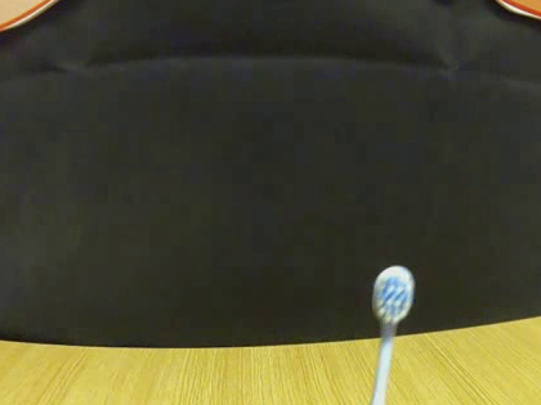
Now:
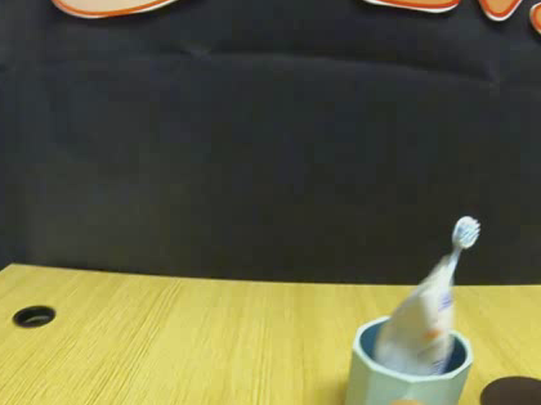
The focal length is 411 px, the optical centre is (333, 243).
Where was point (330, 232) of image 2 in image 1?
[254, 279]
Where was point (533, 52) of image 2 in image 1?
[494, 28]
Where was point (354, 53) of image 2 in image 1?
[260, 45]
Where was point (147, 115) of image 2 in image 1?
[24, 148]
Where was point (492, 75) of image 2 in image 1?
[444, 59]
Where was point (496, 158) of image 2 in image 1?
[460, 167]
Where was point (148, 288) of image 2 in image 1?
[50, 358]
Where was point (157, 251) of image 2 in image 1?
[57, 312]
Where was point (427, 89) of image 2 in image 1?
[359, 83]
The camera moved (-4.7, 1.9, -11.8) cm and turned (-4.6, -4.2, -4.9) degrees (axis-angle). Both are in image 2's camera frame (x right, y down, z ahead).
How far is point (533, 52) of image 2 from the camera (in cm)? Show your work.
Same point in image 1: (494, 28)
Lens distortion: too large to triangulate
Estimated depth ≈ 42.3 cm
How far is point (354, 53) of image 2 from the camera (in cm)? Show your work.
Same point in image 1: (260, 45)
Lens distortion: too large to triangulate
Estimated depth ≈ 42.4 cm
